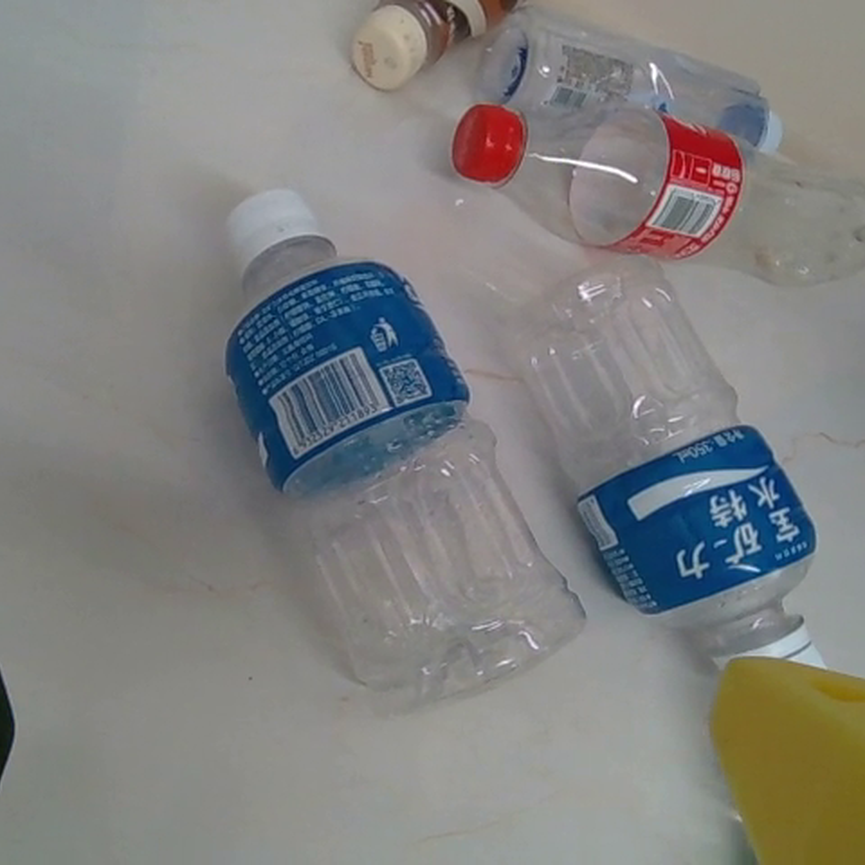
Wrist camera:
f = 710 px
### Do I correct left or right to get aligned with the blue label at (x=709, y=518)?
right

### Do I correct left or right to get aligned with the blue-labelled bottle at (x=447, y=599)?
right

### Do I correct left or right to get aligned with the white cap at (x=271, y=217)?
left

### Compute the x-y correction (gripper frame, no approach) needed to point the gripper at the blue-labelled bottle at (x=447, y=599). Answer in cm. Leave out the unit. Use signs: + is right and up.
(2.3, -4.1)

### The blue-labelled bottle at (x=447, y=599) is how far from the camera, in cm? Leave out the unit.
17.5

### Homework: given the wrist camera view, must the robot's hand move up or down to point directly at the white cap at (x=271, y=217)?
up

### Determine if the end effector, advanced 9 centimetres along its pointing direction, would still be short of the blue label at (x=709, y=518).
yes

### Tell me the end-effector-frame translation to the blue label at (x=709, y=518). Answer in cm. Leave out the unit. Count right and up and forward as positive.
(11.2, -4.9, 12.1)

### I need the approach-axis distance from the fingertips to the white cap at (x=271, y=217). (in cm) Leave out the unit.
15.6

